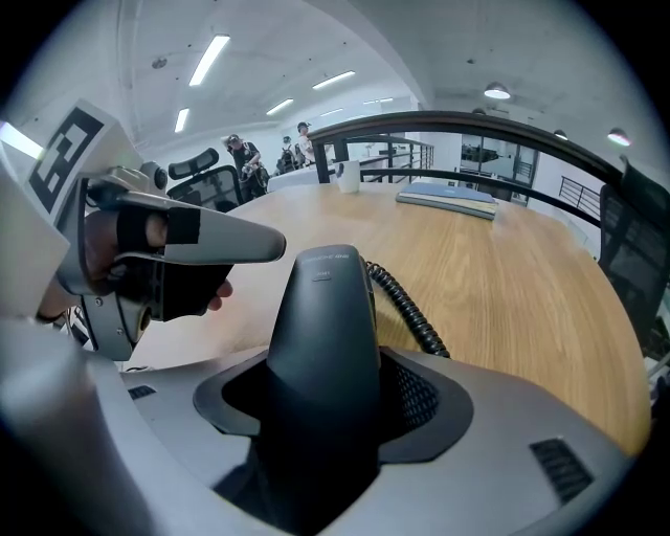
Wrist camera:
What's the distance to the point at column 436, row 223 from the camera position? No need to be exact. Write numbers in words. Twenty-four centimetres.
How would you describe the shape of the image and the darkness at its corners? The image has a curved, wide-angle distortion, and its corners are darkened.
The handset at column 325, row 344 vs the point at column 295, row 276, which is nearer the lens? The handset at column 325, row 344.
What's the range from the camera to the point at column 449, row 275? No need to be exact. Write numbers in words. Fifteen centimetres.
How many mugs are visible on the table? There is one mug on the table.
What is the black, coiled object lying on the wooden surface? A coiled cord
